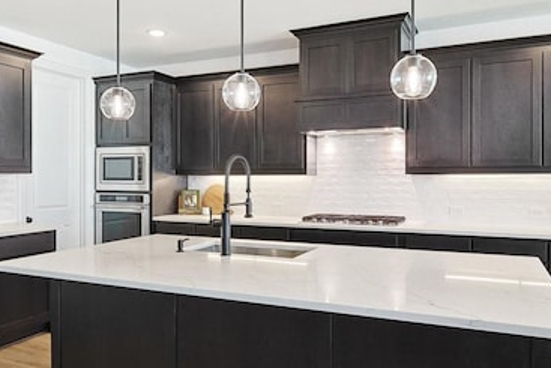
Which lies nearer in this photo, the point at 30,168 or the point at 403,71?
the point at 403,71

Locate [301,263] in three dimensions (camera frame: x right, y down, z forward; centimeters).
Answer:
(12, 38, 230)

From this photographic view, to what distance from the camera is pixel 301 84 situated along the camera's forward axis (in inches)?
169

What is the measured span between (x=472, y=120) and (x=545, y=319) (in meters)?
2.83

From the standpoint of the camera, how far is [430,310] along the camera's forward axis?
59.7 inches

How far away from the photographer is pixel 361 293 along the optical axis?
1724mm

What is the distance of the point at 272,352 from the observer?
1.99m

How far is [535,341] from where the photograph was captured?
158 cm

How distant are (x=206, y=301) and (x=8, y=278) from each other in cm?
250

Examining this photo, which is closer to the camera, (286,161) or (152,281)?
(152,281)

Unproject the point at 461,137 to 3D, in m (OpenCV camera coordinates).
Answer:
(1.58, -0.39, 4.00)

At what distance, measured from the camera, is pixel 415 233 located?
3805 mm

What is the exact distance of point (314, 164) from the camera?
4.83 meters

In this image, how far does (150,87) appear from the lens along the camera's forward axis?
16.4 feet

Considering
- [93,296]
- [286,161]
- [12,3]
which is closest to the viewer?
[93,296]

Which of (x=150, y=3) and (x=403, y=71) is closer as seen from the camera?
(x=403, y=71)

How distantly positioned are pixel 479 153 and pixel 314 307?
2.88m

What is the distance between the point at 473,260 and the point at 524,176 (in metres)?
2.06

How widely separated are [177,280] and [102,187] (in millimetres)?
3627

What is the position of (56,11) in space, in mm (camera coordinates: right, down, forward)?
(-1789, -1412, 3893)

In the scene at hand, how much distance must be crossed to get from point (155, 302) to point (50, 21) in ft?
10.1

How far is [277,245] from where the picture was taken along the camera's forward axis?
9.32ft

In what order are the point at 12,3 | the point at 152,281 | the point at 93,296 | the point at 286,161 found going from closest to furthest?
the point at 152,281
the point at 93,296
the point at 12,3
the point at 286,161
